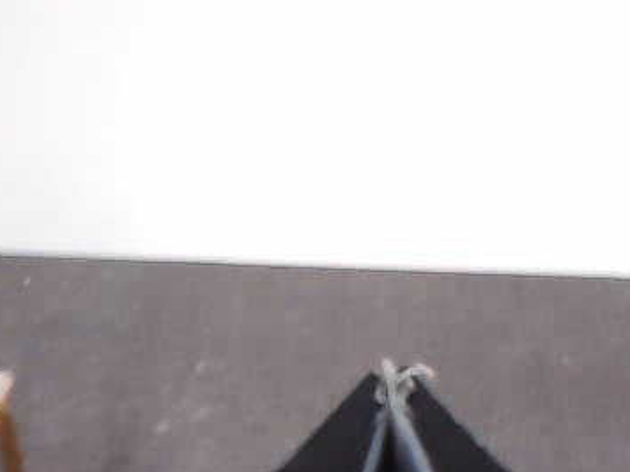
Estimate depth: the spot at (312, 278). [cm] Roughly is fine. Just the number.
89
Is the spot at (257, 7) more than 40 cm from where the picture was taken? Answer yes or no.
yes
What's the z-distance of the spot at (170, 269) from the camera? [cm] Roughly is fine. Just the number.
89
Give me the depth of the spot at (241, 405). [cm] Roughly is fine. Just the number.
70
